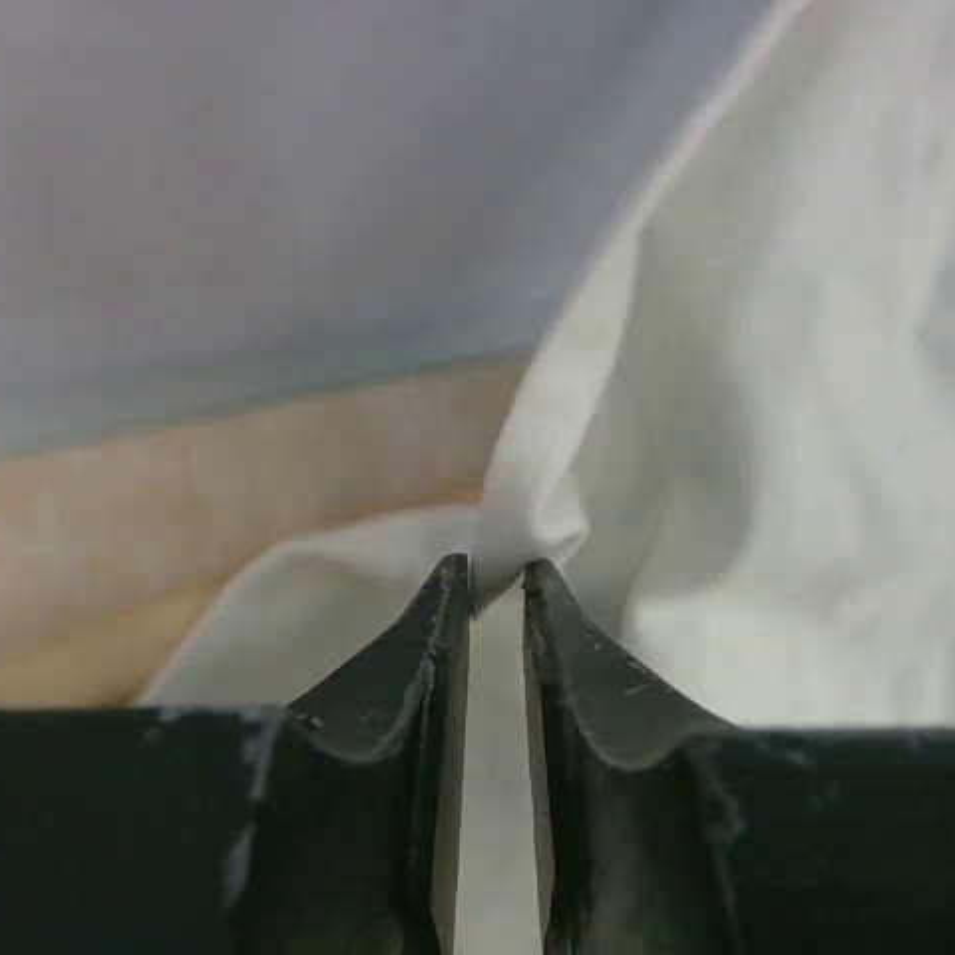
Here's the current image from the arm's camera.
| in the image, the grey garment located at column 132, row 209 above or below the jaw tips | above |
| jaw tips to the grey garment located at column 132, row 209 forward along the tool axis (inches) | 4.5 |
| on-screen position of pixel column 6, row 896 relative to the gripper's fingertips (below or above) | below |
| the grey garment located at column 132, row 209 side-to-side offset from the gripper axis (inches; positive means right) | -4.1 |
